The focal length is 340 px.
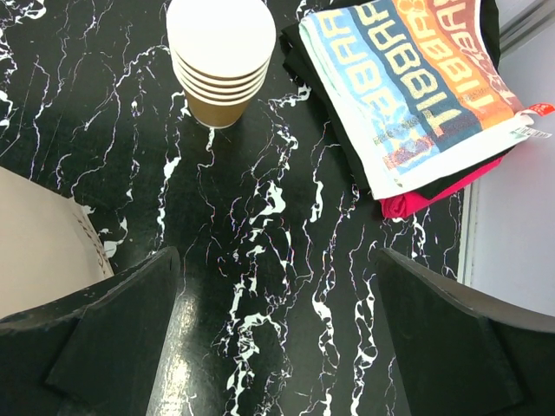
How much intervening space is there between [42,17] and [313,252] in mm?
411

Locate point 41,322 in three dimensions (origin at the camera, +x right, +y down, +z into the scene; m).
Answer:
(-0.051, 0.024, 0.071)

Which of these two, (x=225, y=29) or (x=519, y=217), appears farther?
(x=519, y=217)

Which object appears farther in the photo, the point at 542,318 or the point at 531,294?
the point at 531,294

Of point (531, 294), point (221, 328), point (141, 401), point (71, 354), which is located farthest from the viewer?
point (531, 294)

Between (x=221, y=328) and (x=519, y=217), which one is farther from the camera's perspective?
(x=519, y=217)

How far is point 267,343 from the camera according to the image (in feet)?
1.244

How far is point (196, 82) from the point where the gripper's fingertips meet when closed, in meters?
0.202

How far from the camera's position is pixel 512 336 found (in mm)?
63

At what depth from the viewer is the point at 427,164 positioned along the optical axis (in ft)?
1.293

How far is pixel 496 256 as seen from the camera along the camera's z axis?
0.445m

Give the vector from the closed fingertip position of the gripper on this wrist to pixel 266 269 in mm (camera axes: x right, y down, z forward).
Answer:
(-15, 48, 243)

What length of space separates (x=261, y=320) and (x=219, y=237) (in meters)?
0.104

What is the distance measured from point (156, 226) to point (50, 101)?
0.180 m

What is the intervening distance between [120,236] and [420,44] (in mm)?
436

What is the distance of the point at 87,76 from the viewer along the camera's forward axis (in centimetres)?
38.2

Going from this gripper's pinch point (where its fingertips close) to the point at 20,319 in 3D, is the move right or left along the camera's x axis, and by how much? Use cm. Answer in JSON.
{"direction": "left", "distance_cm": 5.6}

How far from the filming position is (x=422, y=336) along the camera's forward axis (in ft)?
0.339

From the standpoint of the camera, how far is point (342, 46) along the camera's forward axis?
41.6 cm

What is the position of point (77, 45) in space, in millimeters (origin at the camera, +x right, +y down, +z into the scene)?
(-233, -191, 385)

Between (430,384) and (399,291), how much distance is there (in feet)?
0.107

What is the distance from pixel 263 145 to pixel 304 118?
6.7 cm

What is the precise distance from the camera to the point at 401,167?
388 millimetres

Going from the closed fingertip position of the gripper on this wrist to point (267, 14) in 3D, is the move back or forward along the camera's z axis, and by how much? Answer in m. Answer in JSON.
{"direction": "forward", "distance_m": 0.136}

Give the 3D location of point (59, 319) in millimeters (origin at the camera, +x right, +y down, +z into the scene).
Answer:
(-48, 24, 74)

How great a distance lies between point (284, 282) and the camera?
1.293ft

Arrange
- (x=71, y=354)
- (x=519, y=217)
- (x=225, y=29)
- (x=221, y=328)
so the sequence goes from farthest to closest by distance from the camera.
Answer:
(x=519, y=217) → (x=221, y=328) → (x=225, y=29) → (x=71, y=354)
